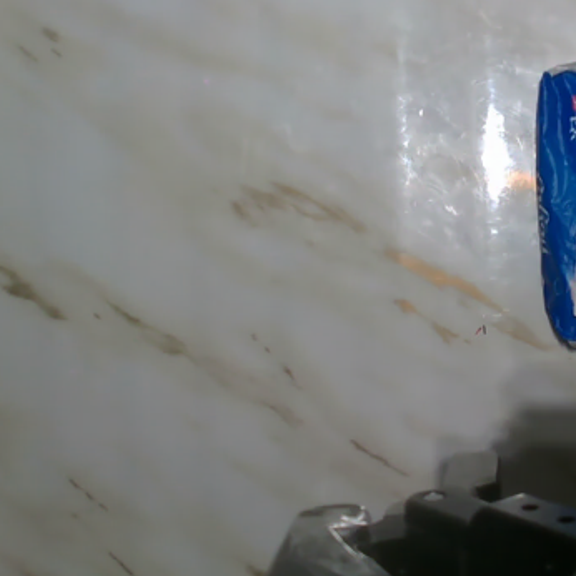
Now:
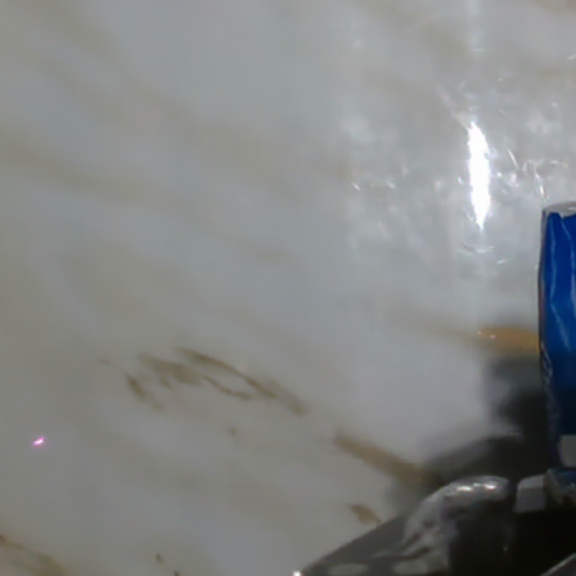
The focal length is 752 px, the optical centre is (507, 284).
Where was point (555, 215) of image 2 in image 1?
[546, 74]
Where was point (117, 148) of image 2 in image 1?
[227, 34]
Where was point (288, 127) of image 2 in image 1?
[352, 19]
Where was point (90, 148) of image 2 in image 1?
[208, 33]
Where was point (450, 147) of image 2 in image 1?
[472, 34]
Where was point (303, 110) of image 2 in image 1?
[363, 6]
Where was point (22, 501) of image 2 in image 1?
[153, 293]
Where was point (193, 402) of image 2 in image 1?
[281, 221]
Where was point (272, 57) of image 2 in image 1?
out of view
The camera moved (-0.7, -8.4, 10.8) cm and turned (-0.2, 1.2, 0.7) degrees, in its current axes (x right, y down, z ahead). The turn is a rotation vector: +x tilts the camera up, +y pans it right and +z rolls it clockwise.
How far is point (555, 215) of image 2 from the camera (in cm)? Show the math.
In image 1: (546, 74)
Lens distortion: small
With the camera's turn undone = (546, 74) rotated by (0.2, -1.2, -0.7) degrees = (528, 71)
Disparity in y = 71 - 215 = -144 px
Pixels from centre = 71 - 284 = -213 px
Depth = (focal length · move down - pixels from centre · move ahead) / disparity = (752 · (-8.4) - (-213) · 10.8) / (-144) = (-6316.8 - (-2300.4)) / (-144) = -4016.4 / (-144) = 27.9 cm
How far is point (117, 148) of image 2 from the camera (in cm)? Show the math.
In image 1: (227, 34)
Lens distortion: small
With the camera's turn undone = (227, 34) rotated by (0.2, -1.2, -0.7) degrees = (205, 33)
Disparity in y = 33 - 148 = -115 px
Pixels from centre = 33 - 284 = -251 px
Depth = (focal length · move down - pixels from centre · move ahead) / disparity = (752 · (-8.4) - (-251) · 10.8) / (-115) = (-6316.8 - (-2710.8)) / (-115) = -3606 / (-115) = 31.4 cm
